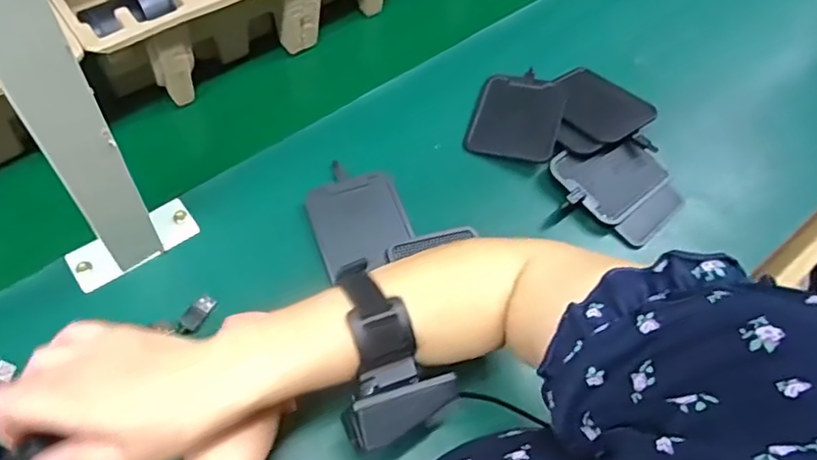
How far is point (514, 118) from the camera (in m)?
0.57
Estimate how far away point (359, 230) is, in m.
0.50
